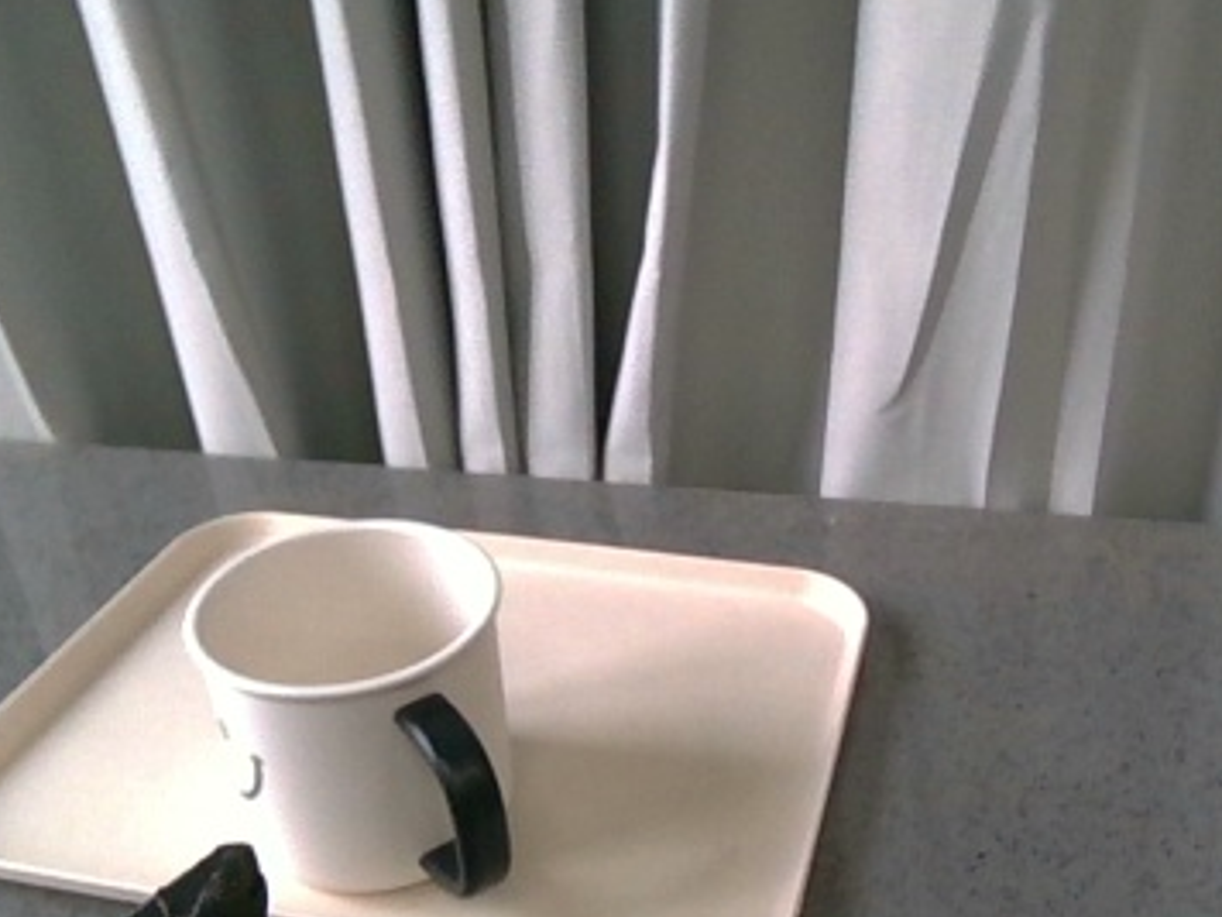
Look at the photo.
* **the mug at column 344, row 640 tip-to-tip length:** 0.12m
* **the mug at column 344, row 640 physical width:** 0.08m
* **measured depth of the mug at column 344, row 640:** 0.46m
